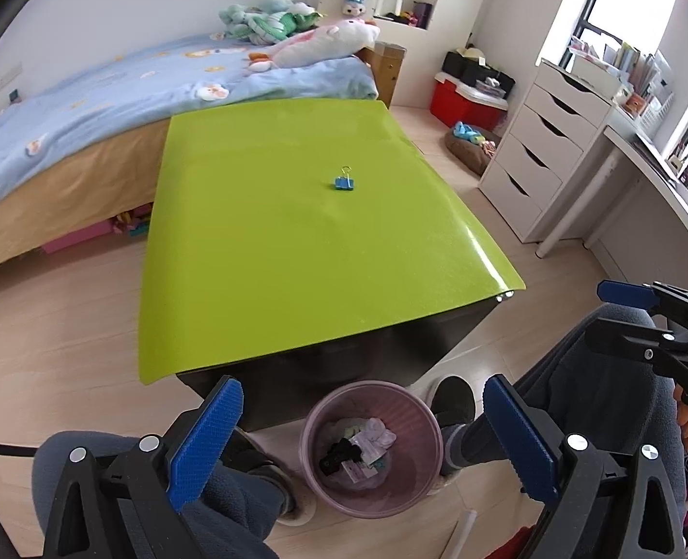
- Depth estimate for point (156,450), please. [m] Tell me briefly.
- The camera sees point (156,450) at a depth of 0.061 metres.
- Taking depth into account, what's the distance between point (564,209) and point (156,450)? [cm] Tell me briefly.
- Measured in 3D, the distance from point (564,209) to point (156,450) is 125.7 centimetres.
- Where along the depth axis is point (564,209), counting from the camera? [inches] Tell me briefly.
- Relative to the camera, point (564,209) sits at a depth of 35.0 inches.
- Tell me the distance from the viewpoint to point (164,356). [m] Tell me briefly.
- Looking through the camera, point (164,356) is about 0.238 metres away.
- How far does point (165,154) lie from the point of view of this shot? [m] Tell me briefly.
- From where the picture was taken, point (165,154) is about 0.436 metres away.
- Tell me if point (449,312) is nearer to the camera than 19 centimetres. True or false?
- False.
